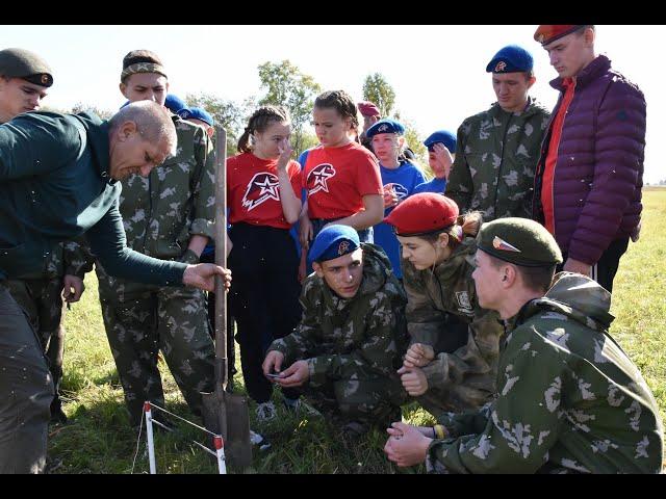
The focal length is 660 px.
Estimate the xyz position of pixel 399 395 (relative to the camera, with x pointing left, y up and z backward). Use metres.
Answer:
(-0.42, -0.92, -4.13)

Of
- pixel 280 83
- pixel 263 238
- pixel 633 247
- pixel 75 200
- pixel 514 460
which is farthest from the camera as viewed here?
pixel 280 83

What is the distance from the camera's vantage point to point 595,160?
3.76 m

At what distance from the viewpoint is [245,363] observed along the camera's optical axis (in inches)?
183

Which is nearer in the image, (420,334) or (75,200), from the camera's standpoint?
(75,200)

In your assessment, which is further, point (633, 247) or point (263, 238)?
point (633, 247)

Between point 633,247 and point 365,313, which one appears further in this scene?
point 633,247

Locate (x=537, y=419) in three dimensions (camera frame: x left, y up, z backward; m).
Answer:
(-0.73, -0.60, -2.33)

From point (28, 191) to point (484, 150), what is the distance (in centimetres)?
281

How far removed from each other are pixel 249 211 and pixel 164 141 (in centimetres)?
160

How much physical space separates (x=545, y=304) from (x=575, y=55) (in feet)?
6.72

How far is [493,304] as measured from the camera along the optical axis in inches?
107

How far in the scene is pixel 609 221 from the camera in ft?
11.9

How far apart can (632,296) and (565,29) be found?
23.7 feet

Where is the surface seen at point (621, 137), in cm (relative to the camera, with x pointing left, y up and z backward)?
(-161, 62, -365)

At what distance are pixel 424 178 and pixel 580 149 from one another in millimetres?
2643

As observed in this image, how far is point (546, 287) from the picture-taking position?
105 inches

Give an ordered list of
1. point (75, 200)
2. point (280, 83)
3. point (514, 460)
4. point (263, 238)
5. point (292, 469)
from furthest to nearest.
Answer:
point (280, 83) > point (263, 238) > point (292, 469) > point (75, 200) > point (514, 460)

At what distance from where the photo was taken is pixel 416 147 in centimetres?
3575

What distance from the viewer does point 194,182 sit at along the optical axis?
4.54 meters

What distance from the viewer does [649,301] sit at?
9391 millimetres

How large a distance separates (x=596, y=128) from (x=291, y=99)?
45.5 metres

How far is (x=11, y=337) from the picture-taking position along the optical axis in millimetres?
3008
